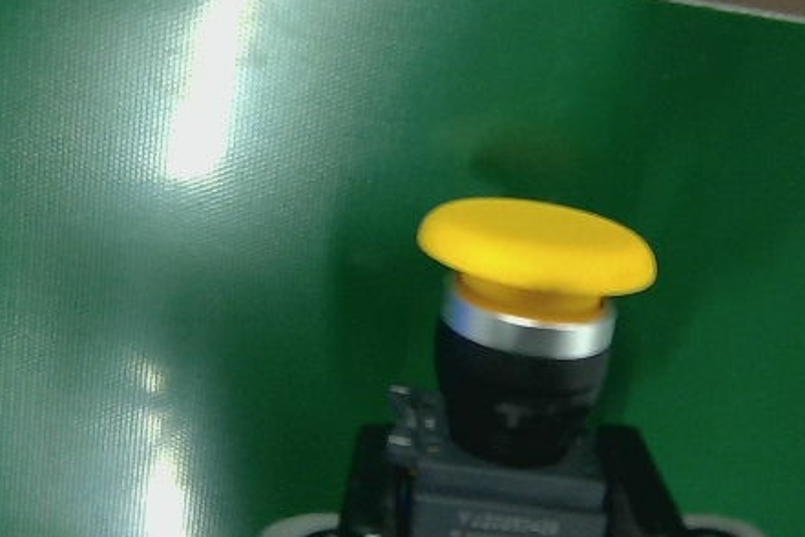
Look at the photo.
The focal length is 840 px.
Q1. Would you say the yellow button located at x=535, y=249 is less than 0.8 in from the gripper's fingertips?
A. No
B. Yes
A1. A. No

